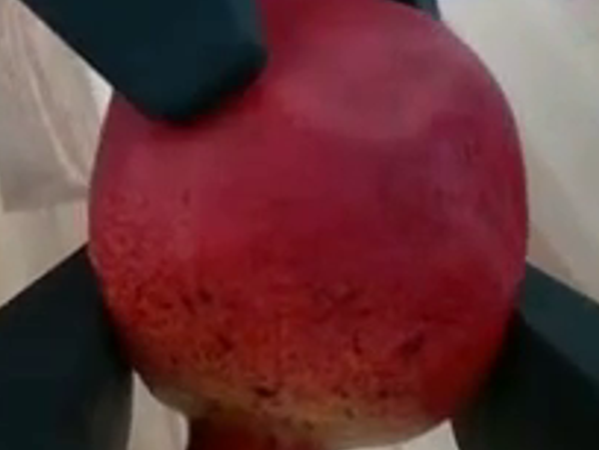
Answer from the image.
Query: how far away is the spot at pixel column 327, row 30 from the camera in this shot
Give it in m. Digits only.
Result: 0.085
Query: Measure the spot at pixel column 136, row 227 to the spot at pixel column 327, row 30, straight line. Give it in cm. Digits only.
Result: 2.4
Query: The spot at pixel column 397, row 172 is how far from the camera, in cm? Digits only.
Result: 8.1
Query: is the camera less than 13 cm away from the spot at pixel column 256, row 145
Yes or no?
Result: Yes.
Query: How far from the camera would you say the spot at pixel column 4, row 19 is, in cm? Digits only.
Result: 32.3
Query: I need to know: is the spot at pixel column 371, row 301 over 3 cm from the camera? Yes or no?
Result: Yes.
